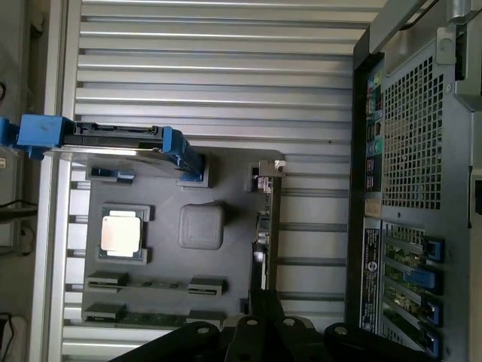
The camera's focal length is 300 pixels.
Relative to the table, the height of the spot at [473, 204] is 7 inches.
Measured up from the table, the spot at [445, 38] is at 6 inches.
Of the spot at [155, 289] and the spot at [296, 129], the spot at [296, 129] is lower.
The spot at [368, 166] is 1 inch above the table.
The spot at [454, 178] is 6 inches above the table.
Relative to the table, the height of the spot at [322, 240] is 0 inches.
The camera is 14 inches above the table.
